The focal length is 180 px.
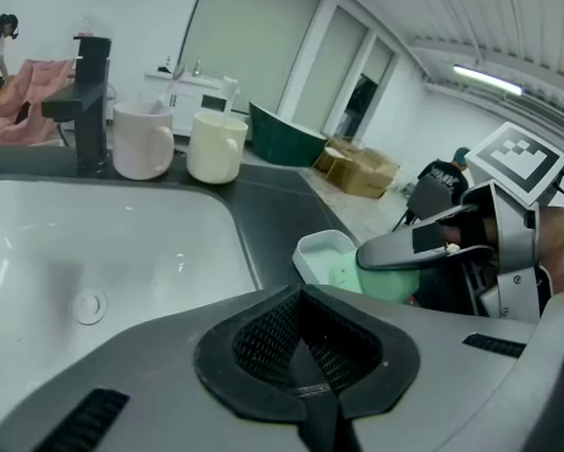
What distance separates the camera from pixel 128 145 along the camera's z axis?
7.04 inches

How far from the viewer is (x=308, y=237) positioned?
0.215 m

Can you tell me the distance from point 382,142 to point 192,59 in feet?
13.125

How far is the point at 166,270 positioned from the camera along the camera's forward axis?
0.169 metres

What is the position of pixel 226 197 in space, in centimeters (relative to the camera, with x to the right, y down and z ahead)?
(-8.1, -4.0, 26.3)

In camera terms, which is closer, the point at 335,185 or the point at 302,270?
the point at 302,270

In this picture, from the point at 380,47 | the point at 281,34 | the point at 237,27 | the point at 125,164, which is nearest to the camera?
the point at 125,164

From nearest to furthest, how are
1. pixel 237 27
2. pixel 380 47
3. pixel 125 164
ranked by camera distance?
1. pixel 125 164
2. pixel 237 27
3. pixel 380 47

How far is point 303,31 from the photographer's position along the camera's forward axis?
174.6 cm

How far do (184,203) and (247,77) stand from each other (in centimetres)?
272.3

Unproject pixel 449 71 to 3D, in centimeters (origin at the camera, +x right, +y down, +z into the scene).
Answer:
(335.8, -295.1, 202.1)

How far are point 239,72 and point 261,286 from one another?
2.815m

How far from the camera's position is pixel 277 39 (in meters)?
1.766

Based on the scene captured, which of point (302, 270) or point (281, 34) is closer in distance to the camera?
point (302, 270)

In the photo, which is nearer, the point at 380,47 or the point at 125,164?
the point at 125,164

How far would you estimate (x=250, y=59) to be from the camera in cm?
187.6

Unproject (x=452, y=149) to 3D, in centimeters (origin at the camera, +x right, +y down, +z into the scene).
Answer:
(367.7, -151.2, 283.4)

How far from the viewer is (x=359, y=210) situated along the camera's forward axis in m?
2.242

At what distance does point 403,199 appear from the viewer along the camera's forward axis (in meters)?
3.409

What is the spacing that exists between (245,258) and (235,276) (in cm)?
2.4

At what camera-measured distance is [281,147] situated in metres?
2.254

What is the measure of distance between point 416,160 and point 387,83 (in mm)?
1980

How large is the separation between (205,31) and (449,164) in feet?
10.147
